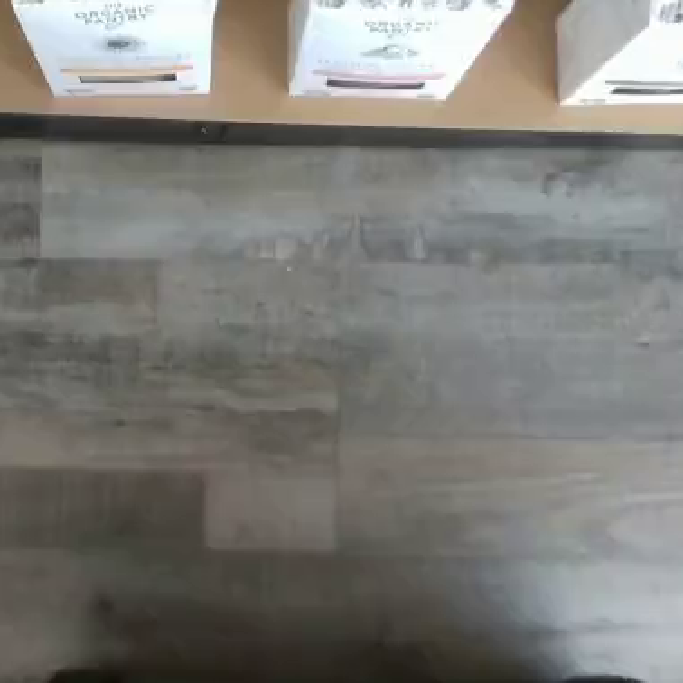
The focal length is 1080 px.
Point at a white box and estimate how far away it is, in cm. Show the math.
Pixel: (116, 0)
Edges: (15, 9), (214, 9)
Size in the image = 214 − 15 = 199 px
Physical size ≈ 12.1 cm
Depth = focal length × physical size / size in the image = 1080 × 12.1 / 199 = 65.7 cm
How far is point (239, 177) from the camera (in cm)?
90.0
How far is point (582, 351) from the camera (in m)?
0.890
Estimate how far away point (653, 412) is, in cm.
88.7
